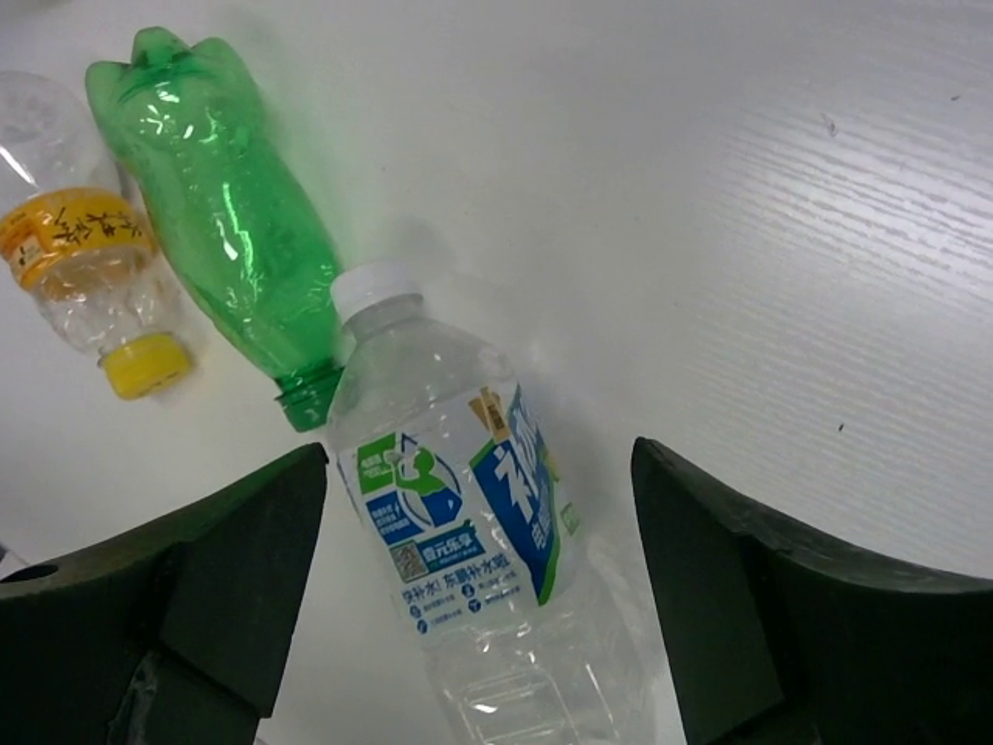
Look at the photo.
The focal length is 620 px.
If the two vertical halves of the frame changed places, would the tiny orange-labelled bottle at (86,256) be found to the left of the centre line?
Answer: no
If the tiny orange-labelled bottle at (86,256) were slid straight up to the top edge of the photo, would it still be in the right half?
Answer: no
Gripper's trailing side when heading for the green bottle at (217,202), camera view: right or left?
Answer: right
